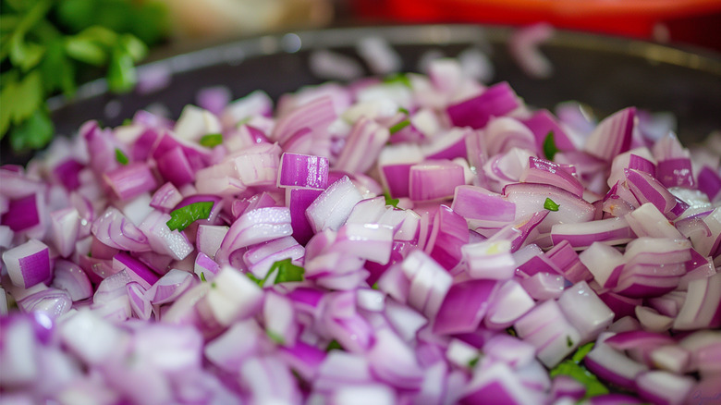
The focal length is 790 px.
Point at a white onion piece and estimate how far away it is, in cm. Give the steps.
Pixel: (585, 311)
Edges: (568, 288), (600, 332)
Size in the image = √((600 - 568)² + (332 - 288)²) = 54 px
Real size ≈ 1.1 cm
Depth = focal length · real size / size in the image = 790 · 1.1 / 54 = 16.1 cm
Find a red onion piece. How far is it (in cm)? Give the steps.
Pixel: (254, 230)
Edges: (215, 253), (289, 212)
Size in the image = √((289 - 215)² + (253 - 212)²) = 85 px
Real size ≈ 1.7 cm
Depth = focal length · real size / size in the image = 790 · 1.7 / 85 = 15.8 cm
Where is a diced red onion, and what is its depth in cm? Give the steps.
Pixel: (483, 106)
Edges: (450, 119), (515, 93)
Size in the image = √((515 - 450)² + (119 - 93)²) = 70 px
Real size ≈ 1.8 cm
Depth = focal length · real size / size in the image = 790 · 1.8 / 70 = 20.3 cm
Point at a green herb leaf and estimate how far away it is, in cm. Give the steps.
Pixel: (580, 377)
Edges: (558, 364), (607, 393)
Size in the image = √((607 - 558)² + (393 - 364)²) = 57 px
Real size ≈ 1.1 cm
Depth = focal length · real size / size in the image = 790 · 1.1 / 57 = 15.2 cm
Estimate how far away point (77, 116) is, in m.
0.224
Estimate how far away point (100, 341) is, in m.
0.138
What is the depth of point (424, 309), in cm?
15.4
